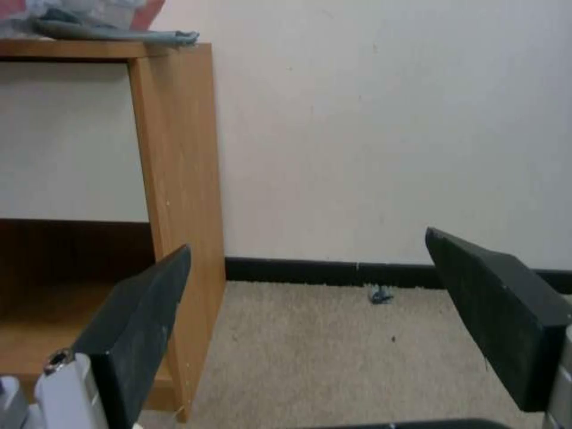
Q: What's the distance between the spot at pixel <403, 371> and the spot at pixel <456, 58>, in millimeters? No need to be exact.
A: around 510 mm
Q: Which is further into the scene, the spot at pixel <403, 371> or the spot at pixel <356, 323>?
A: the spot at pixel <356, 323>
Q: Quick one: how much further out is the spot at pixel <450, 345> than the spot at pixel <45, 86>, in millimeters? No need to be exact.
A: around 312 mm
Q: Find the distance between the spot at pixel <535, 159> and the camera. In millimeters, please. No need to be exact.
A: around 685 mm
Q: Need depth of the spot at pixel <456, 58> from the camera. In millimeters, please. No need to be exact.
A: around 614 mm
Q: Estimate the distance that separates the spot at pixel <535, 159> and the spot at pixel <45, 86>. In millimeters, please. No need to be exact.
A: around 948 mm
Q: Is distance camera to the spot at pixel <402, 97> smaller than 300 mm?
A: no
